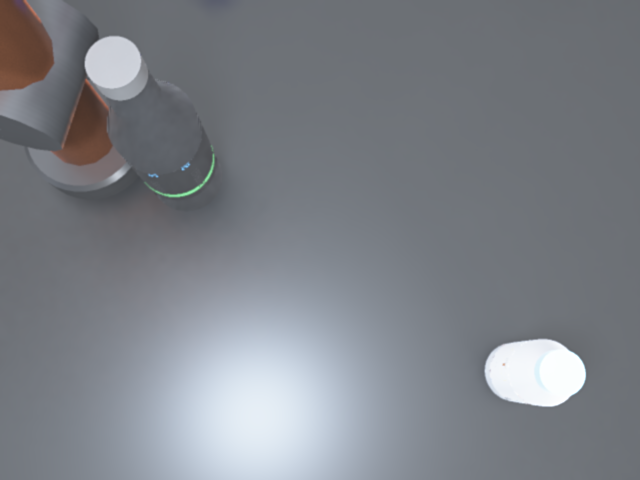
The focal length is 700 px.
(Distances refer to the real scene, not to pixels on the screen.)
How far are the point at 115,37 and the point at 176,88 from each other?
8.6 centimetres

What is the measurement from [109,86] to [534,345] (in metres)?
0.332

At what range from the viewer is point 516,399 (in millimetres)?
526

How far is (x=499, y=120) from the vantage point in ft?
2.021

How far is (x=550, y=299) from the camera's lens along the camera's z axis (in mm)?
588

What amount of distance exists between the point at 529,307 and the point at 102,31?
0.447 meters

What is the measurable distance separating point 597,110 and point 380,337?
28.0 cm

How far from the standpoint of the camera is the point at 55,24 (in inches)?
16.97

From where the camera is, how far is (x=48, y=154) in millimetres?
569

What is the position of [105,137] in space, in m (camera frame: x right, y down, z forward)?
(-0.169, -0.081, 0.550)

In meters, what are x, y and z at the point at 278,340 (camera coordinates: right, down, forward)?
(-0.034, 0.083, 0.579)

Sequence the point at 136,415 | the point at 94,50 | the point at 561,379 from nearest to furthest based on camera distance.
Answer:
the point at 94,50, the point at 561,379, the point at 136,415

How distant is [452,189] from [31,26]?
0.356 meters

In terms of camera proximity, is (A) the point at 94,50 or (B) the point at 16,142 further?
(B) the point at 16,142

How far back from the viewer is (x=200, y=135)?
1.593 ft

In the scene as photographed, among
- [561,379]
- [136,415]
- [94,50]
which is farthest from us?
[136,415]

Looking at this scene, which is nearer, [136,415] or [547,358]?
[547,358]

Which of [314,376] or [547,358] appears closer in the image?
[547,358]

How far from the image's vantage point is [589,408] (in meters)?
0.572

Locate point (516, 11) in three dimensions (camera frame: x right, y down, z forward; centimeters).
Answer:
(17.9, -20.8, 63.5)

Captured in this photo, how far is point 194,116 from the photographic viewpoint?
0.466m

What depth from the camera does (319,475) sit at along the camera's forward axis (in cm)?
56.0

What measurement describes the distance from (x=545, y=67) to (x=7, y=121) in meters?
0.449
